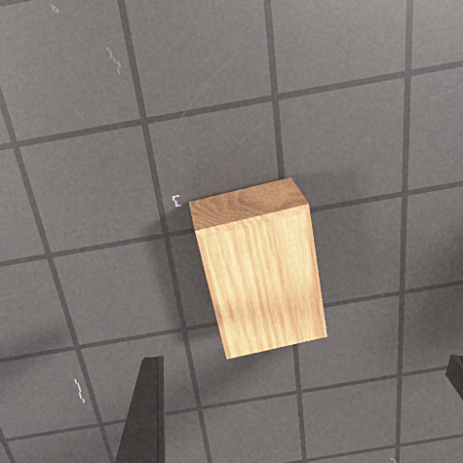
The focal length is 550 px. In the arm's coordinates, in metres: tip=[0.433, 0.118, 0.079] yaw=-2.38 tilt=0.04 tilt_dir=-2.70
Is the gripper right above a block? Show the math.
Block: at (260, 266)
Going straight down, the gripper lands at: (285, 314)
Error right in the image ≈ -0.007 m
Error up in the image ≈ 0.014 m
Image right, in the arm's axes = (cos(yaw), sin(yaw)) = (cos(-2.38), sin(-2.38)) = (-0.724, -0.690)
Image up, in the arm's axes = (-sin(yaw), cos(yaw)) = (0.690, -0.724)
Move = error right × image right + error up × image up = -0.007 × (-0.724, -0.690) + 0.014 × (0.690, -0.724) = (0.015, -0.005) m
New position = tip + move = (0.433, 0.118) + (0.015, -0.005) = (0.448, 0.113) m
Length of the move = √(0.015² + (-0.005)²) = 0.016 m
Lined up (within 0.02 m)? 0.016 < 0.02, so yes
